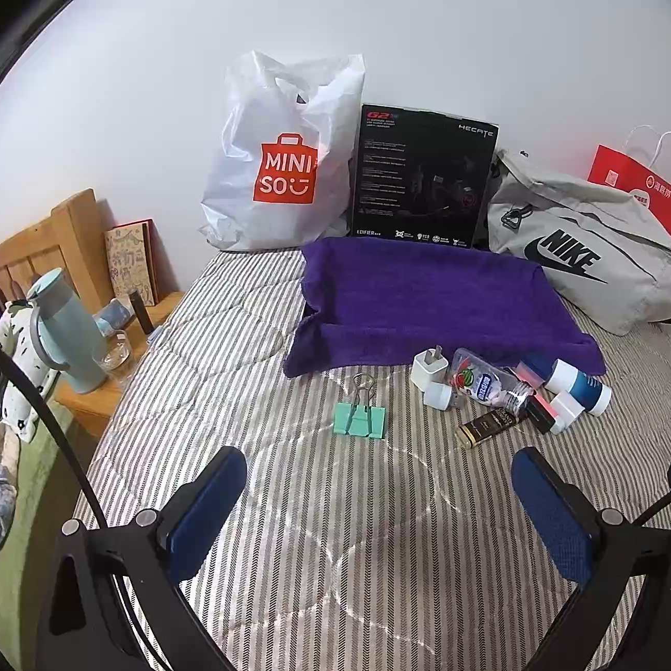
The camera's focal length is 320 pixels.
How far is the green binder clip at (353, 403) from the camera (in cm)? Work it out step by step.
Actual size ≈ 3.8 cm
Edges: (338, 402), (383, 407)
Apparent size = sqrt((383 - 338)^2 + (407 - 402)^2) = 45 px
Depth = focal length * actual size / apparent size = 320 * 3.8 / 45 = 27.0 cm
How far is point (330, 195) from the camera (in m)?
0.426
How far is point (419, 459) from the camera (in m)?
0.251
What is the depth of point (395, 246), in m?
0.444
